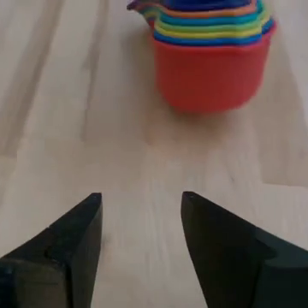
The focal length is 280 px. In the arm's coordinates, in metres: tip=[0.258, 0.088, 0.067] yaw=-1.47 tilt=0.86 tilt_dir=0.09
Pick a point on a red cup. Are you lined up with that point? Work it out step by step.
Red cup: at (208, 73)
Going straight down, the gripper lands at: (129, 246)
Gap right in the picture ≈ 0.053 m
Gap up in the picture ≈ 0.103 m
Picture right, in the arm's axes = (cos(yaw), sin(yaw)) = (cos(-1.47), sin(-1.47)) = (0.101, -0.995)
Picture up, in the arm's axes = (-sin(yaw), cos(yaw)) = (0.995, 0.101)
Move = gap right × picture right + gap up × picture up = 0.053 × (0.101, -0.995) + 0.103 × (0.995, 0.101) = (0.108, -0.042) m
Target = tip + move = (0.258, 0.088) + (0.108, -0.042) = (0.366, 0.046) m
Length of the move = √(0.108² + (-0.042)²) = 0.116 m
Lined up (within 0.02 m)? 0.116 ≥ 0.02, so no
